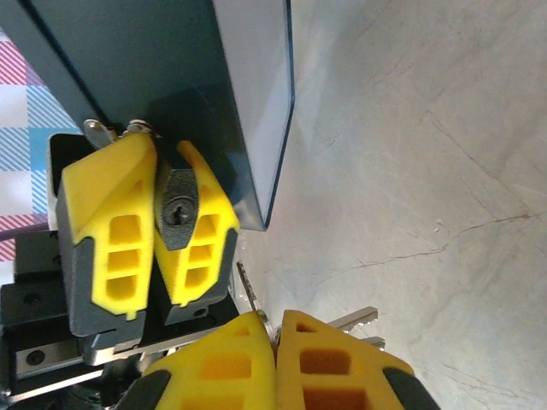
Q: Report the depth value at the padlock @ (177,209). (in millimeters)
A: About 111 mm.
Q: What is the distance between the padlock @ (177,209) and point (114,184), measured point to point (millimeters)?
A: About 21 mm.
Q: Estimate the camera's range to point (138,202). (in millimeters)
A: About 108 mm.
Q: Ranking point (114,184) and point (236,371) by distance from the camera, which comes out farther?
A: Point (114,184).
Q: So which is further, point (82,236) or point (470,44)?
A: Point (470,44).
